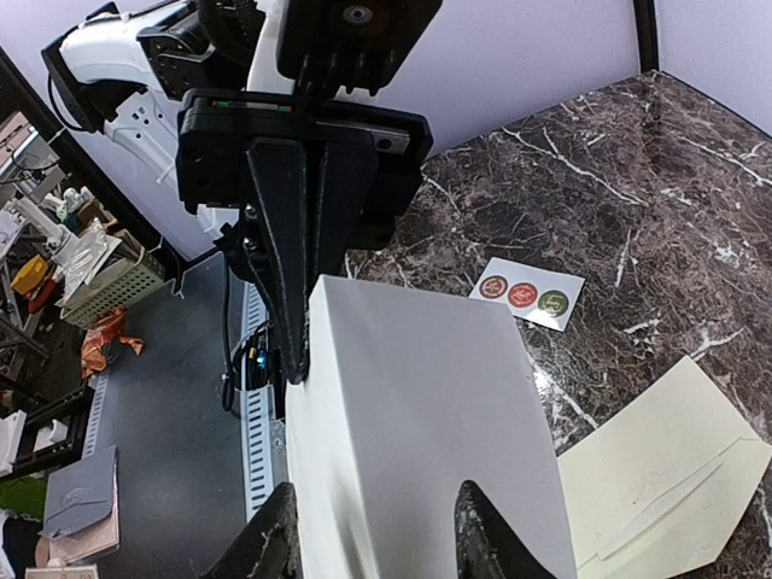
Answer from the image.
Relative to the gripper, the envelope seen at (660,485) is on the right.
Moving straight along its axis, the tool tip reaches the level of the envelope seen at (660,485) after 98 millimeters.
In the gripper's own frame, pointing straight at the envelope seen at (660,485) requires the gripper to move down.
